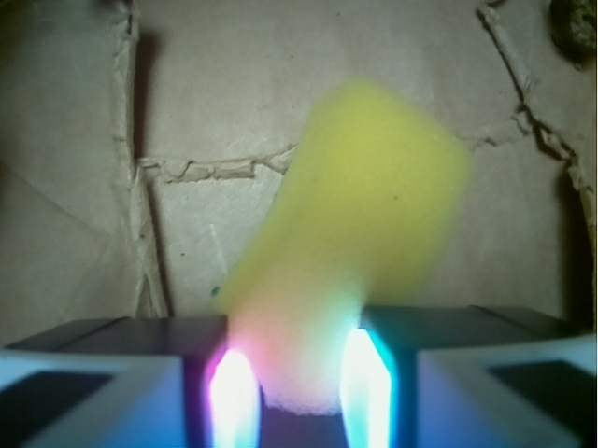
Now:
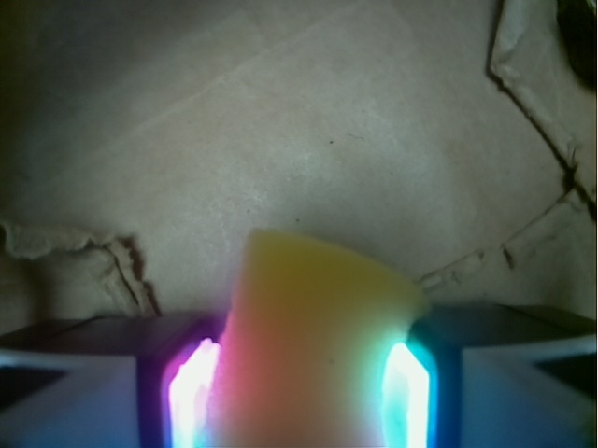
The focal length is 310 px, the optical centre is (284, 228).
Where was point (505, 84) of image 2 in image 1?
[486, 20]
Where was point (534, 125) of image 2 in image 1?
[503, 59]
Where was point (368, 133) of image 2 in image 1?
[369, 15]
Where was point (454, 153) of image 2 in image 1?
[431, 52]
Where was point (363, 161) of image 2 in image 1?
[358, 32]
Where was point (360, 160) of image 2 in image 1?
[356, 30]
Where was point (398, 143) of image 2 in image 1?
[389, 29]
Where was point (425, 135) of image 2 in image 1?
[412, 32]
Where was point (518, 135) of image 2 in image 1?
[487, 60]
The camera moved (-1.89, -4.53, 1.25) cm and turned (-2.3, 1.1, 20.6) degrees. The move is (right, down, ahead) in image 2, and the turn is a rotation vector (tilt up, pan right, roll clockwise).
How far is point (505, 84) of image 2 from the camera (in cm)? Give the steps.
Same point in image 1: (486, 20)
Lens distortion: too large to triangulate
Depth by eye ~ 6.6 cm
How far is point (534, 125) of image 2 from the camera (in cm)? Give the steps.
Same point in image 1: (503, 59)
Lens distortion: too large to triangulate
Depth by eye ~ 6.6 cm
